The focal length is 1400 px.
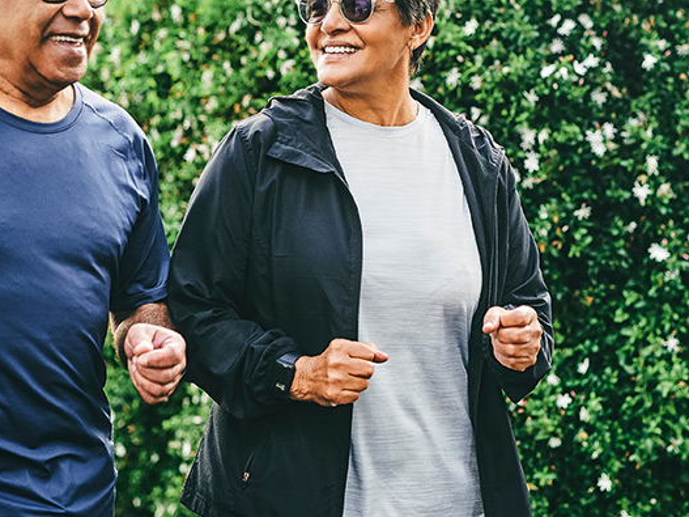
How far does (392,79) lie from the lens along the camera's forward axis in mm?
2969

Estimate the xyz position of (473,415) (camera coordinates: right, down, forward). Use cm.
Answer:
(26, 32, 286)

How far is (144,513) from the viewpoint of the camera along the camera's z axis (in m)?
5.77

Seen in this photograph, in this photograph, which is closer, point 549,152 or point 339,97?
point 339,97

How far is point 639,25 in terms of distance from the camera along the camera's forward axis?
4.84 metres

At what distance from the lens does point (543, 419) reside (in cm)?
454

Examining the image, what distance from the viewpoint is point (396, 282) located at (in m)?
2.79

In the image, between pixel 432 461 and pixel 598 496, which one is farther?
pixel 598 496

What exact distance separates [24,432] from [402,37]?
112cm

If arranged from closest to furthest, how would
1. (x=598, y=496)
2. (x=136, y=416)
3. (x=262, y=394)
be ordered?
1. (x=262, y=394)
2. (x=598, y=496)
3. (x=136, y=416)

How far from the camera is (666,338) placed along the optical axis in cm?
463

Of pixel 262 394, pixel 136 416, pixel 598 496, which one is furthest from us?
pixel 136 416

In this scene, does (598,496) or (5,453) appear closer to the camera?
(5,453)

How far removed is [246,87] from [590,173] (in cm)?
129

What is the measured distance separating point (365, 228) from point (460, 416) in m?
0.43

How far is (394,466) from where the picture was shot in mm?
2752

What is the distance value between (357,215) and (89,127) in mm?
609

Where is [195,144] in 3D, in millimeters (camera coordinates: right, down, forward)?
(-562, -429, 5300)

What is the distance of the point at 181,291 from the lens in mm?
2789

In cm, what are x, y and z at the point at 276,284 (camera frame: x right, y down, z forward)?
(-13, 5, 277)

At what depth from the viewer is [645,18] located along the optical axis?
491cm

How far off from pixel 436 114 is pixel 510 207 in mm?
265

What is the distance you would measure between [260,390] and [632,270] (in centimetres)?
240
